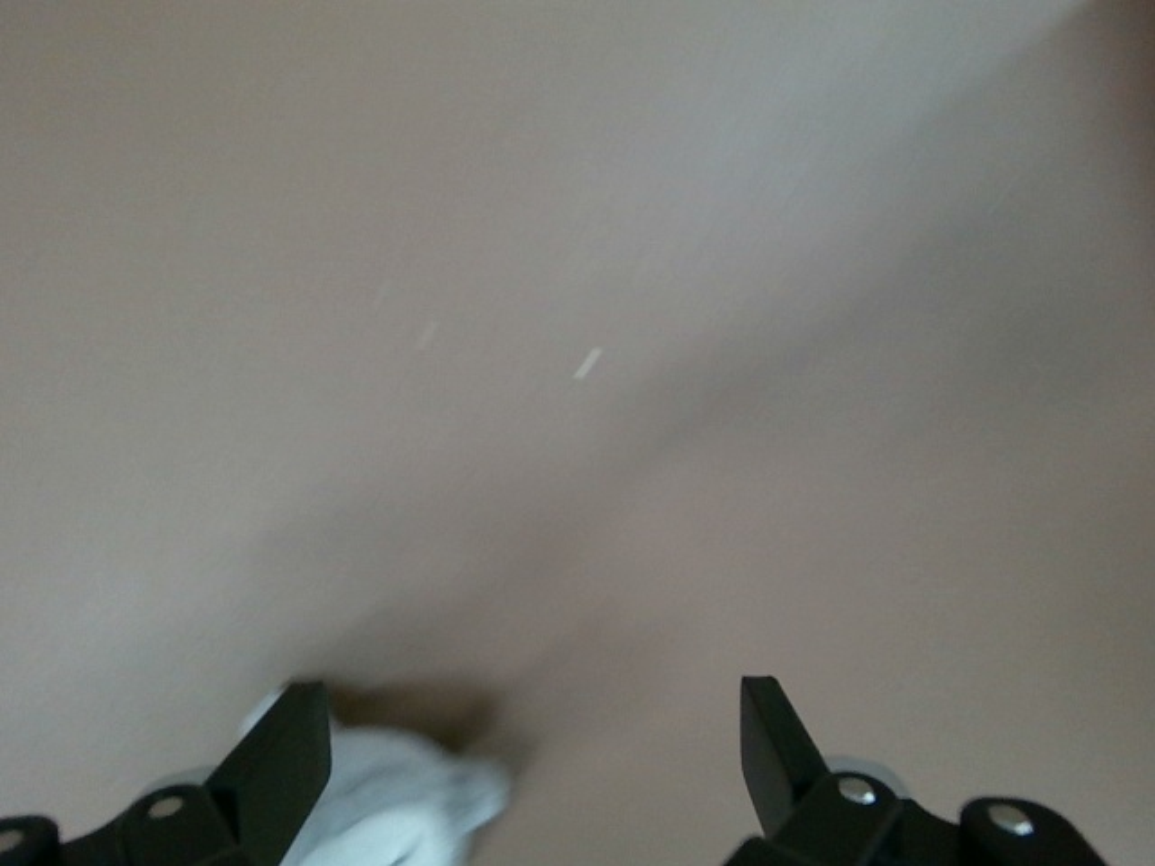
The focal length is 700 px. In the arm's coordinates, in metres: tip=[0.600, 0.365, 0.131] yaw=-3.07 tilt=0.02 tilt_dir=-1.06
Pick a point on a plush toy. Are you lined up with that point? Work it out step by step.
Plush toy: at (388, 801)
Going straight down, the gripper lands at: (556, 545)
Offset right in the image ≈ -0.071 m
Offset up in the image ≈ -0.104 m
Image right, in the arm's axes = (cos(yaw), sin(yaw)) = (cos(-3.07), sin(-3.07)) = (-0.997, -0.072)
Image up, in the arm's axes = (-sin(yaw), cos(yaw)) = (0.072, -0.997)
Move = offset right · image right + offset up · image up = -0.071 · (-0.997, -0.072) + (-0.104) · (0.072, -0.997) = (0.063, 0.109) m
New position = tip + move = (0.600, 0.365) + (0.063, 0.109) = (0.663, 0.474) m
Distance to move = √(0.063² + 0.109²) = 0.126 m
Lined up (within 0.02 m)? 0.126 ≥ 0.02, so no
